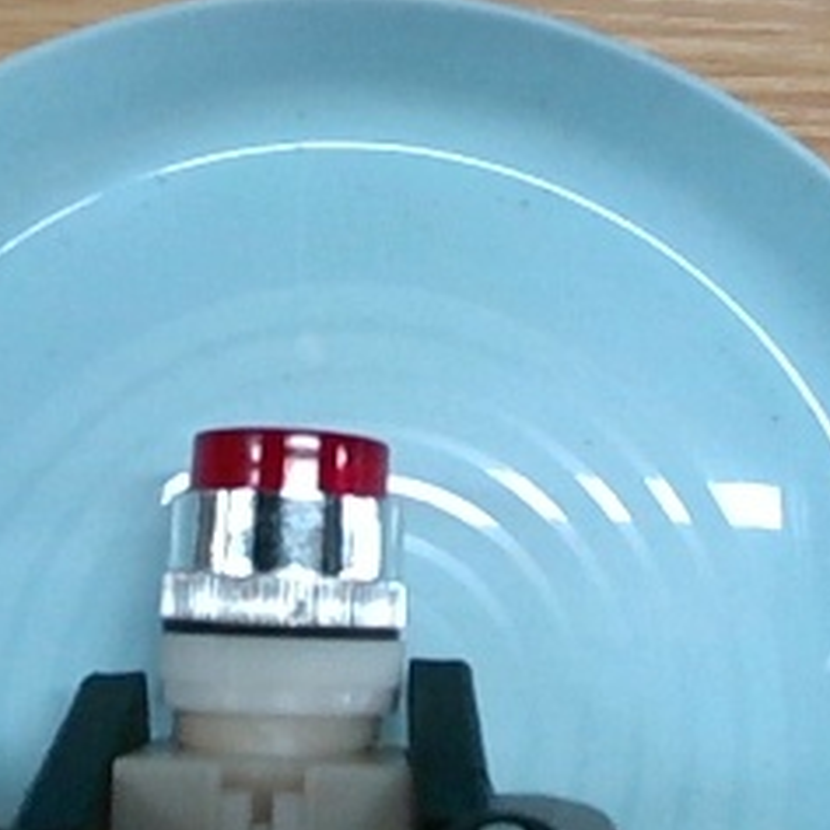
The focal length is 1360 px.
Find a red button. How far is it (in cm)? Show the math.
Position in the image: (246, 457)
Edge pixels: (194, 457), (387, 464)
Size in pixels = √((387 − 194)² + (464 − 457)²) = 193 px
True size ≈ 2.2 cm
Distance = focal length × true size ÷ size in pixels = 1360 × 2.2 ÷ 193 = 15.5 cm
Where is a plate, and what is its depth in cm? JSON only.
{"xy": [751, 555], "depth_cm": 19.5}
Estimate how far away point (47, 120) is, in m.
0.188
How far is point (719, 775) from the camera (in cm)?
18.5
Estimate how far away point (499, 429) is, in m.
0.197
